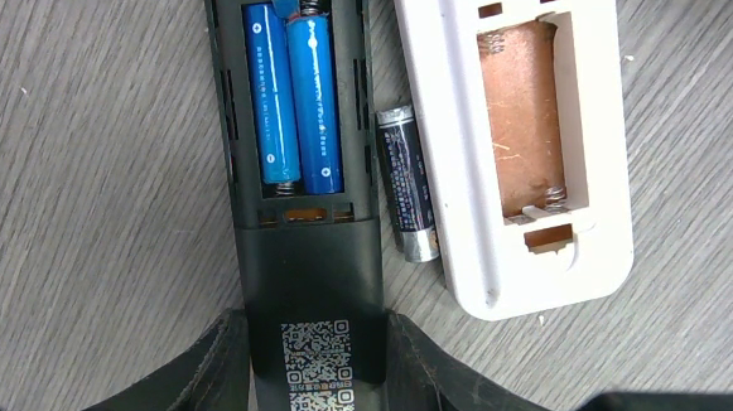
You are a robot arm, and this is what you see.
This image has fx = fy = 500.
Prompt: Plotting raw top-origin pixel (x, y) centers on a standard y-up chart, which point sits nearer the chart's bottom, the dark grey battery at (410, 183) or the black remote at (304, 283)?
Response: The dark grey battery

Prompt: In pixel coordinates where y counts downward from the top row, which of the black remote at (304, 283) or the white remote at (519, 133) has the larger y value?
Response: The black remote

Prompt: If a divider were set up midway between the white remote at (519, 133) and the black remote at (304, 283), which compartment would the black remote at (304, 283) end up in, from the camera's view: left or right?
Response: Left

